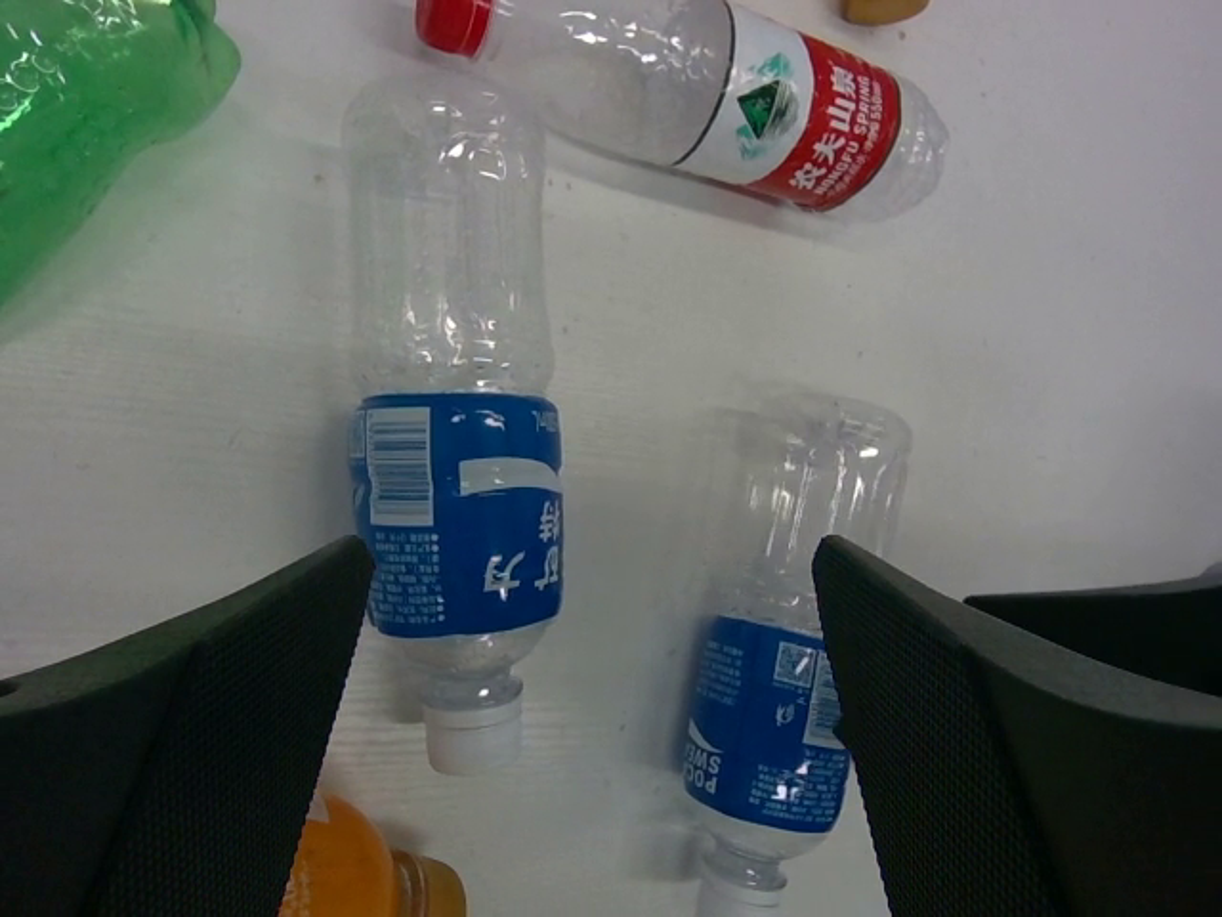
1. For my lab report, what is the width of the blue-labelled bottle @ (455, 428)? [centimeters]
I'd put it at 6 cm.
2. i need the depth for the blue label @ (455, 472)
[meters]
0.21 m or so.
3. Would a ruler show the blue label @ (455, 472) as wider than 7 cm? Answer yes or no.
no
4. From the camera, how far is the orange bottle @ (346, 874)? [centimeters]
Depth: 19 cm.
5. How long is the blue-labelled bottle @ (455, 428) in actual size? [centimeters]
24 cm end to end.
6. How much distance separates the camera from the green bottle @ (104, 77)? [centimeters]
18 cm.
